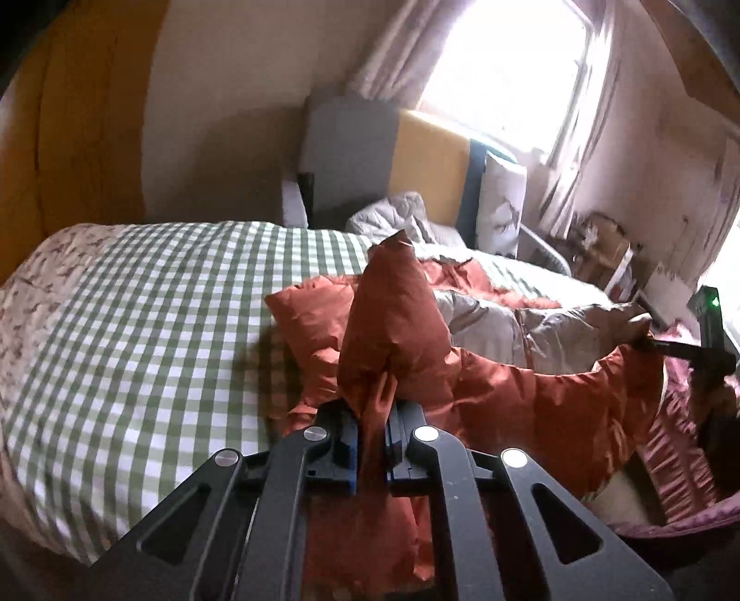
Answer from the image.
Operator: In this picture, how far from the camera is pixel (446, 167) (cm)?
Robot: Pixel (446, 167) sits about 117.0 centimetres away.
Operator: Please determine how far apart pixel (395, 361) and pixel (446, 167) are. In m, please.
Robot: Estimated: 1.314 metres.
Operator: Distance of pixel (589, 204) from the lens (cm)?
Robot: 200.5 centimetres.
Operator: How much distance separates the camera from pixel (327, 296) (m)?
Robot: Roughly 0.312 metres from the viewpoint.
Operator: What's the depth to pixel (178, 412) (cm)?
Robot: Pixel (178, 412) sits about 21.8 centimetres away.
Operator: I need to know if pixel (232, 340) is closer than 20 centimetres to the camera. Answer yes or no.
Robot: no
